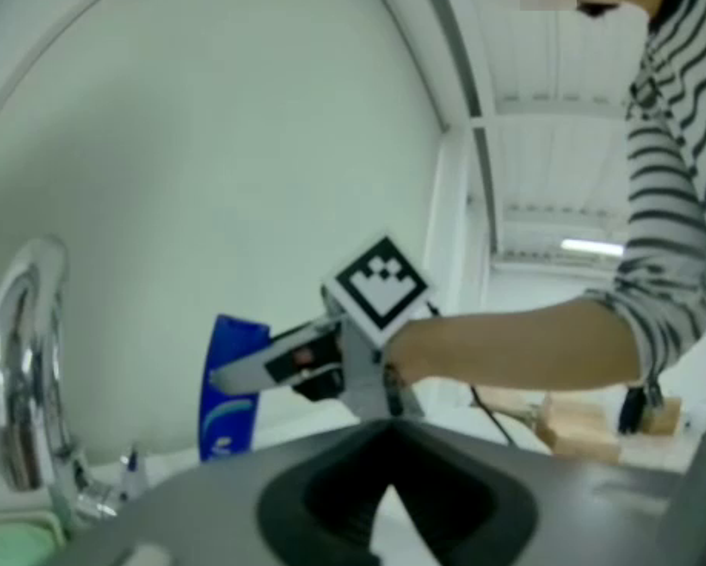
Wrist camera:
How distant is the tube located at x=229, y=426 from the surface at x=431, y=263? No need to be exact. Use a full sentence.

In the real scene, the surface at x=431, y=263 and the tube located at x=229, y=426 are separated by 124 cm, point to point.

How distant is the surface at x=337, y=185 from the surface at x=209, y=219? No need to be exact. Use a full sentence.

In the real scene, the surface at x=209, y=219 and the surface at x=337, y=185 are separated by 38 cm, point to point.

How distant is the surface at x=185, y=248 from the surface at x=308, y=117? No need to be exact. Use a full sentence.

In the real scene, the surface at x=308, y=117 and the surface at x=185, y=248 are separated by 43 cm, point to point.

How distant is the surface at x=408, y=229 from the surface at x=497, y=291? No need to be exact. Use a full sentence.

In the real scene, the surface at x=497, y=291 and the surface at x=408, y=229 are separated by 304 cm, point to point.

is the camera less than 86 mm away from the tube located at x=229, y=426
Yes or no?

No.

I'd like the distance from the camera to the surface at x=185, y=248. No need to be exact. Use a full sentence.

From where the picture was taken, the surface at x=185, y=248 is about 36 cm away.

